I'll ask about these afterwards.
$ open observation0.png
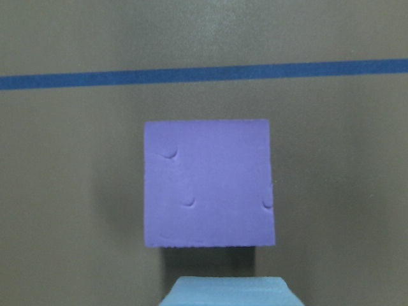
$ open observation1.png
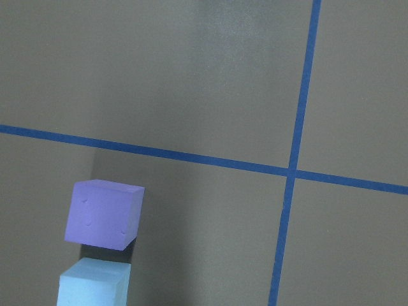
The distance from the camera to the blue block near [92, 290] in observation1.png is 0.300 metres.
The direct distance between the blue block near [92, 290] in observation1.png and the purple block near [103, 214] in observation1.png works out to 0.079 metres.
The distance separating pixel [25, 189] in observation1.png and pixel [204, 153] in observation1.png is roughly 0.225 metres.
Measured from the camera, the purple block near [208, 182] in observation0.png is 0.141 metres away.
